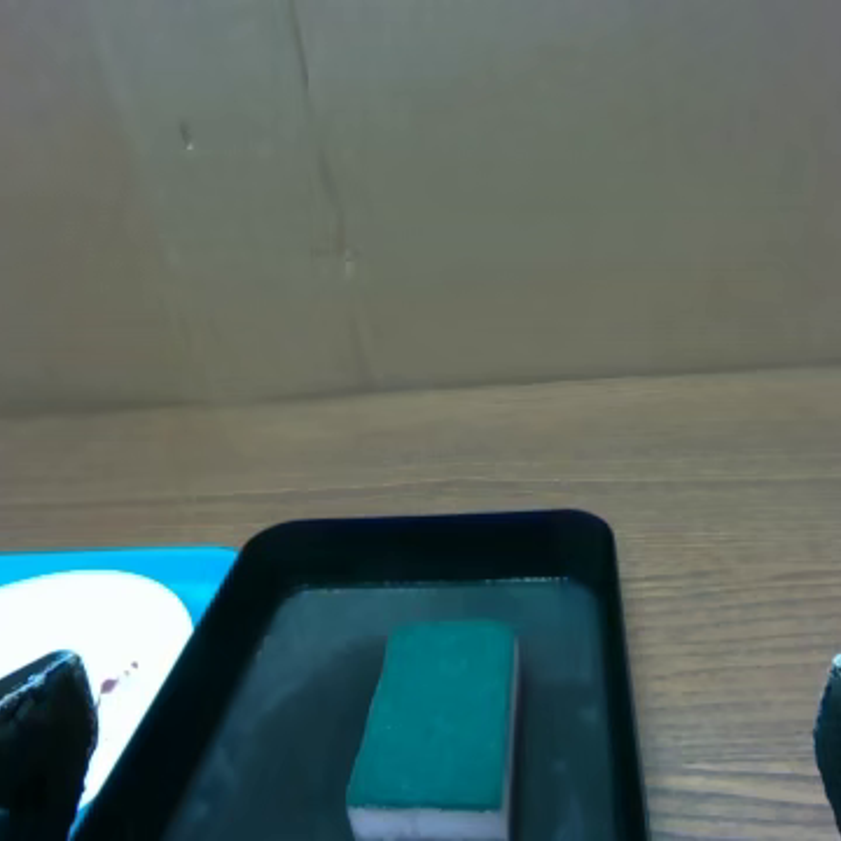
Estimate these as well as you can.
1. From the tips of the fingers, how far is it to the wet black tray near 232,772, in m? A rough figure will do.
The wet black tray near 232,772 is 0.26 m away.
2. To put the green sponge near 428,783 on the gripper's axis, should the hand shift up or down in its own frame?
Move down.
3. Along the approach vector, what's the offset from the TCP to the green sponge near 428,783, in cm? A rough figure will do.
About 11 cm along the axis.
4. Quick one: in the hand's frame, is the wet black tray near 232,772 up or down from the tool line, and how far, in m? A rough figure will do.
Move 0.19 m down.
